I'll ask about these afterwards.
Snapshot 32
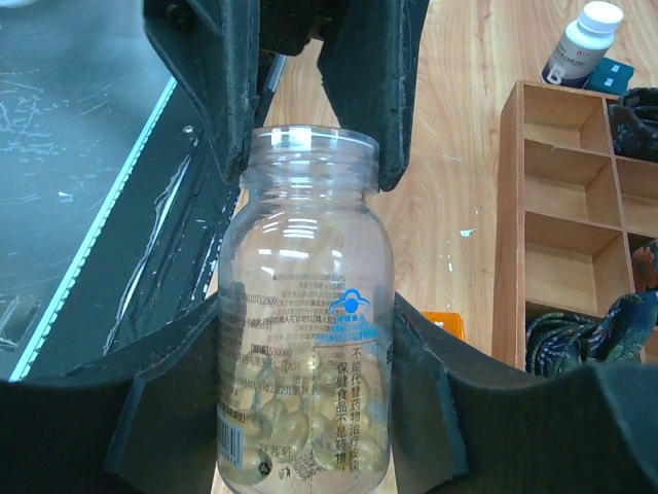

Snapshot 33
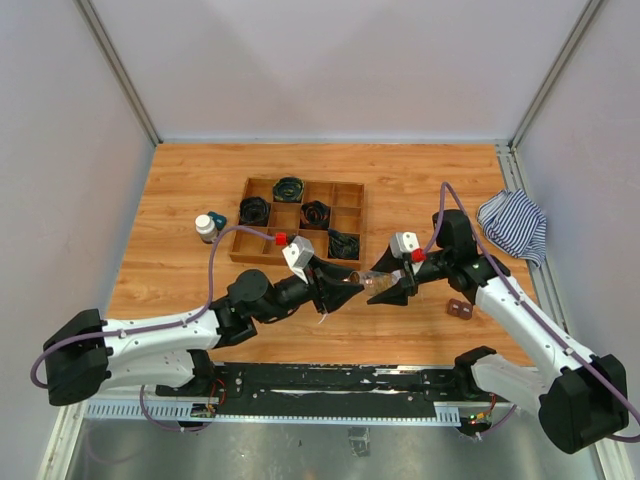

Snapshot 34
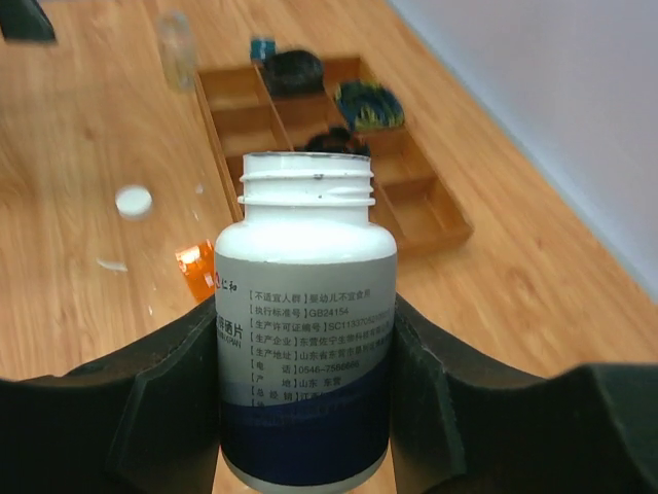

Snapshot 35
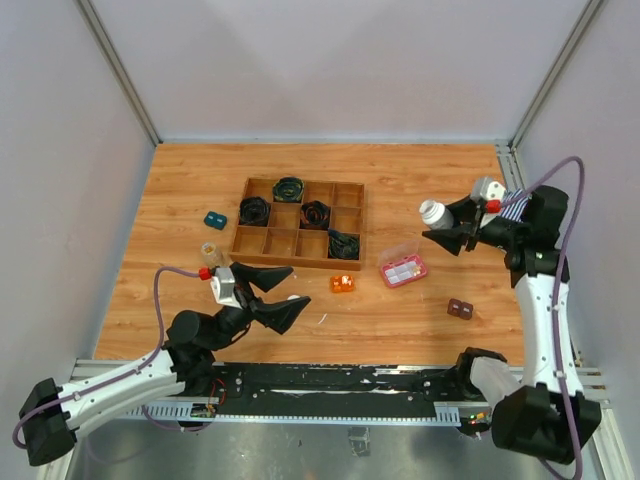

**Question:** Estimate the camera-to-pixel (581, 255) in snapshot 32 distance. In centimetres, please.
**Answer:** 36.6 cm

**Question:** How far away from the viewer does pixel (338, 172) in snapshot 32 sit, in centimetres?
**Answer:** 9.7 cm

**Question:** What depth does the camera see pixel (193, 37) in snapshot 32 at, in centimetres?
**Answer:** 13.1 cm

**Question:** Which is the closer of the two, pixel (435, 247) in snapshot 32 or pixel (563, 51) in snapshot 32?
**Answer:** pixel (435, 247) in snapshot 32

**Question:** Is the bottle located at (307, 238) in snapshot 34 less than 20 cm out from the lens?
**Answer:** yes

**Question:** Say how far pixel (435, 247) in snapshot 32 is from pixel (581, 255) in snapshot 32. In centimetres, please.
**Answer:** 13.4 cm

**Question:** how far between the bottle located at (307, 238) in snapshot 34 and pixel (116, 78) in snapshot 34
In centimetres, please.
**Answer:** 63.1 cm

